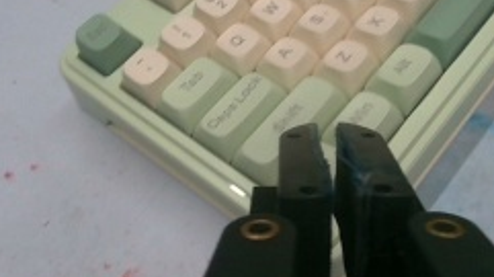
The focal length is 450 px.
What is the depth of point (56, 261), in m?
0.168
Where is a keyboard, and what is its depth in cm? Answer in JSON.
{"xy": [265, 40], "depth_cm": 16.3}
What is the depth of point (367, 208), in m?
0.083
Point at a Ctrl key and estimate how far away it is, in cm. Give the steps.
Position in the image: (109, 44)
Endpoints: (88, 64), (118, 25)
Size in pixels = √((118 - 88)² + (64 - 25)²) = 49 px
Physical size ≈ 1.9 cm
Depth = focal length · physical size / size in pixels = 450 · 1.9 / 49 = 17.4 cm
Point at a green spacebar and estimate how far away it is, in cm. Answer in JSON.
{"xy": [470, 1], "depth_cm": 15.5}
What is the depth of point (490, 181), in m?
0.153
